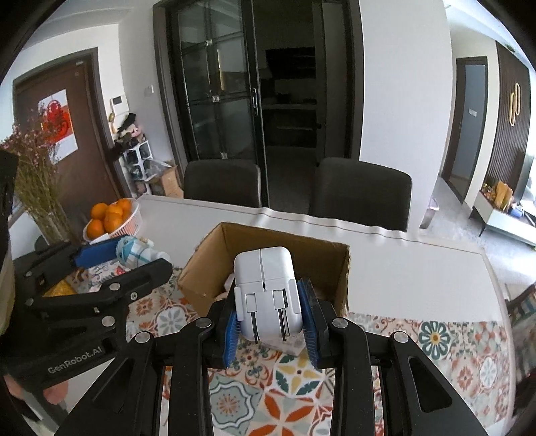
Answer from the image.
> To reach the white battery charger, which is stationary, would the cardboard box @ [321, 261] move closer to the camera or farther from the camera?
closer
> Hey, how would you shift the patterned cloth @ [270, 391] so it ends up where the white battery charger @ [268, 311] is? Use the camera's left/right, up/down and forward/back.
0.1 cm to the left, 23.3 cm up, 18.6 cm back
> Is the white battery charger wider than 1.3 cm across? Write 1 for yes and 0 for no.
1
